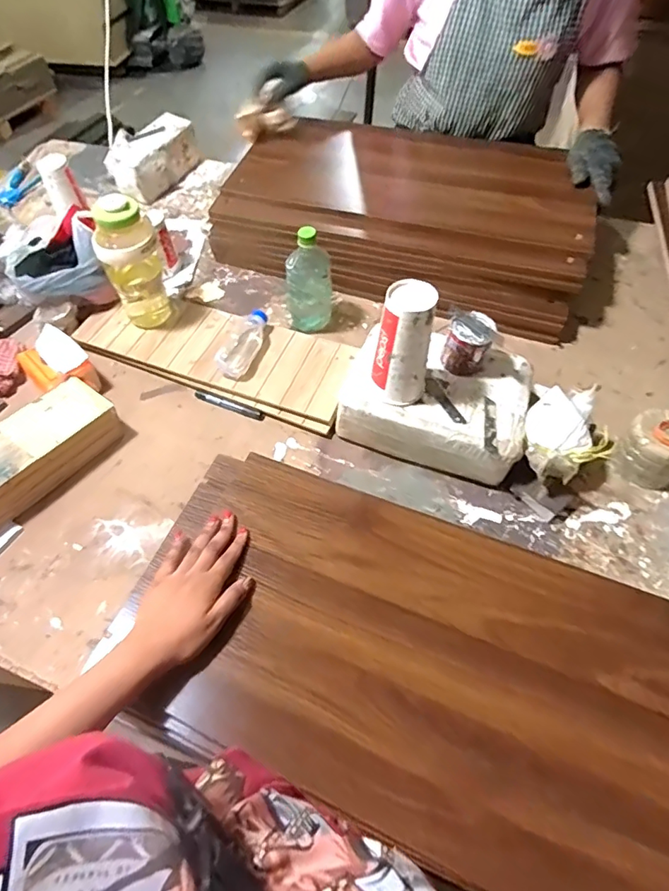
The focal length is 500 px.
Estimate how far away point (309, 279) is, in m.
0.882
